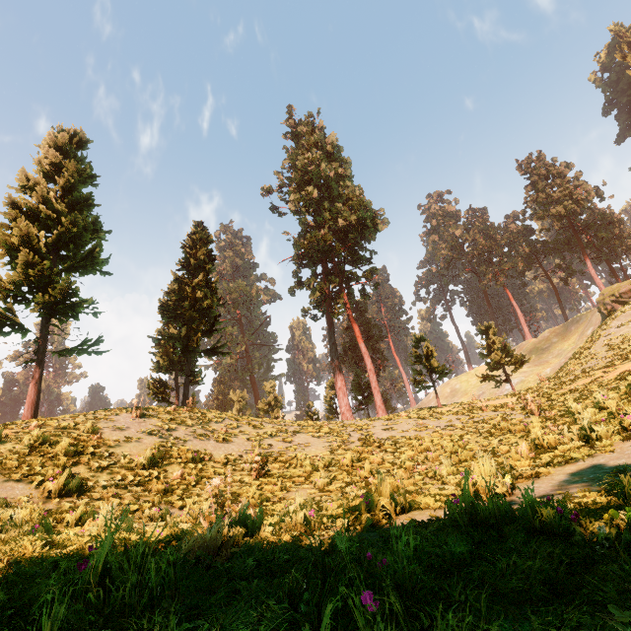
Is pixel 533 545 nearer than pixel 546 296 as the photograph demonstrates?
Yes

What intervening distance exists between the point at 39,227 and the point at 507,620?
2028 cm

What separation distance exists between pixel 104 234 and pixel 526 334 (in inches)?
2509

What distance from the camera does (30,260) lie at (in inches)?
529

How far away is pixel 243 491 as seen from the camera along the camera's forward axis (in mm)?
9219

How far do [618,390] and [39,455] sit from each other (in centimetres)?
1806

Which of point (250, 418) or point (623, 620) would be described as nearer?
point (623, 620)

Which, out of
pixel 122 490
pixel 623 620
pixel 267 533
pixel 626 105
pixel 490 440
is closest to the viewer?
pixel 623 620

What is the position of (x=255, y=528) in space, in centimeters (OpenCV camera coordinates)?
(-73, 262, 387)

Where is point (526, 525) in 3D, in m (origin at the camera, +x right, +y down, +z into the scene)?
(1.91, 1.90, 2.85)

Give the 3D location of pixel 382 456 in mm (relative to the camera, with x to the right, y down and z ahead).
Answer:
(2454, 5217, 11633)

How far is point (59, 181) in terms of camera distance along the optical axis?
53.7 ft

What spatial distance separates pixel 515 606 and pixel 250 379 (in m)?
65.0

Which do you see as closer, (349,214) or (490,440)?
(490,440)

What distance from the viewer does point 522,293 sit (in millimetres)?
72375

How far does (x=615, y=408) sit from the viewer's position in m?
6.76

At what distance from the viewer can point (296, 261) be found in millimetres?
35438

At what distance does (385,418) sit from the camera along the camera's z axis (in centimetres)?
1897

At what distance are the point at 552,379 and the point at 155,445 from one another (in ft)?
85.8

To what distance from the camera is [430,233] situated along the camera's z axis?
74.7 meters

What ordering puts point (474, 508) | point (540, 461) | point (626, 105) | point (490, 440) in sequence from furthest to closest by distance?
point (626, 105) → point (490, 440) → point (540, 461) → point (474, 508)

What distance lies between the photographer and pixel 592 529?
2.50 meters

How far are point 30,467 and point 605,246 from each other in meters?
83.5
